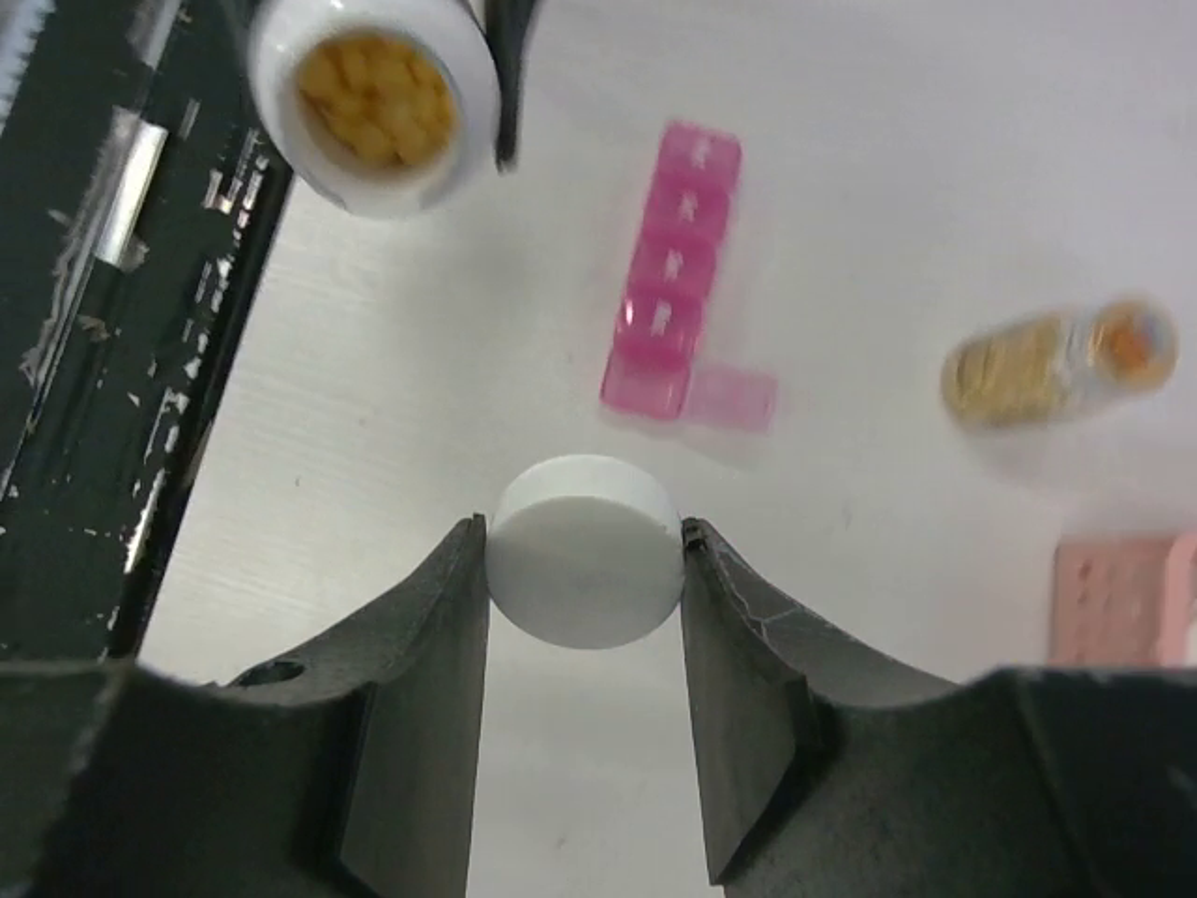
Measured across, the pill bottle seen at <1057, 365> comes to 0.046m.
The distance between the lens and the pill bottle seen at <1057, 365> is 0.305m.
